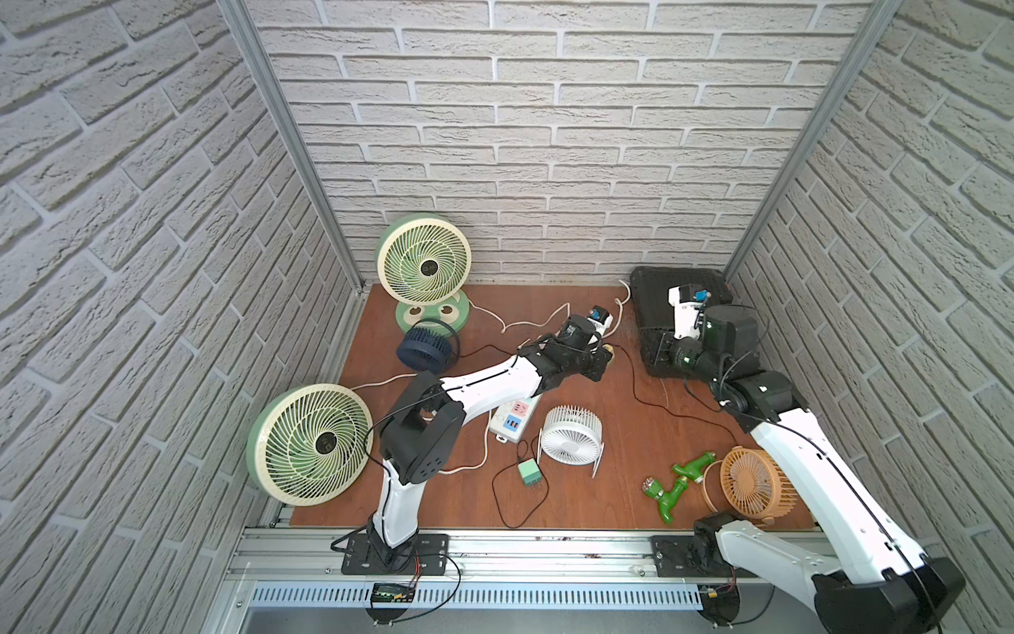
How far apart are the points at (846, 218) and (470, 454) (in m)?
0.951
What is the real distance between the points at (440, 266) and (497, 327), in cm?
25.0
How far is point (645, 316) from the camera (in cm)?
105.4
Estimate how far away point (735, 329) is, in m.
0.518
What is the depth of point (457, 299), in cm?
115.5
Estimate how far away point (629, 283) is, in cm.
119.2
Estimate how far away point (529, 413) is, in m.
0.922
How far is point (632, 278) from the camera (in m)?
1.175
